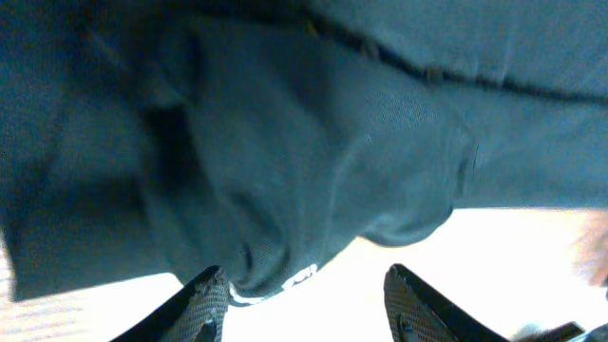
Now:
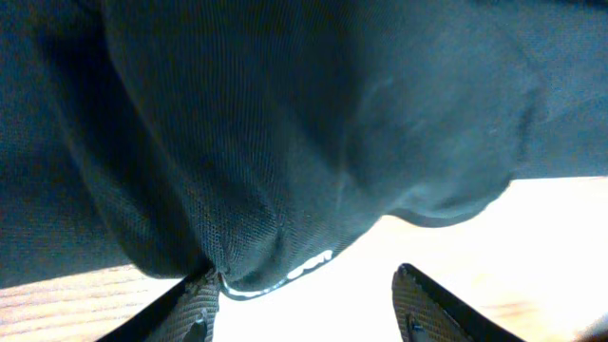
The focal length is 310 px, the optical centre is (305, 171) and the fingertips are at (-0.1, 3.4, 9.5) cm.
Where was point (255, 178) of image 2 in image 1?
[274, 208]
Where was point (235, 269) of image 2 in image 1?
[250, 278]
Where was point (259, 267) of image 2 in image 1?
[267, 276]
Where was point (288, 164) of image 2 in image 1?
[298, 198]
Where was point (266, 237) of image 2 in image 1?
[278, 253]
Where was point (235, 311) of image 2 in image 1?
[239, 316]
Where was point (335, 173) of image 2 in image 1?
[328, 205]
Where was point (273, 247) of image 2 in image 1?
[280, 260]
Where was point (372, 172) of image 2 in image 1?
[352, 204]
